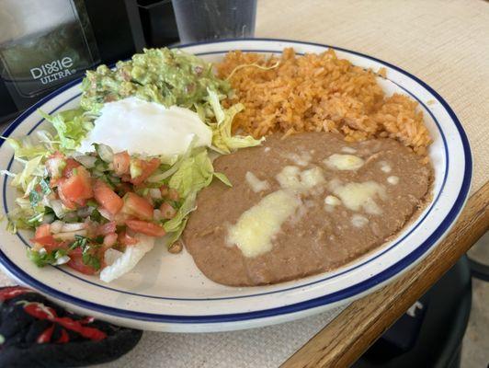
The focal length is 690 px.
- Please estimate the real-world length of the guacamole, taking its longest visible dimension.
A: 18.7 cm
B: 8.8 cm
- B
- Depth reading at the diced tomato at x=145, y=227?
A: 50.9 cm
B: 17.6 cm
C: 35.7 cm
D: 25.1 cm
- C
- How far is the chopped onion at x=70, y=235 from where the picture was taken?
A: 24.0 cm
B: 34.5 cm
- B
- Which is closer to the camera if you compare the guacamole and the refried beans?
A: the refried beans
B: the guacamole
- A
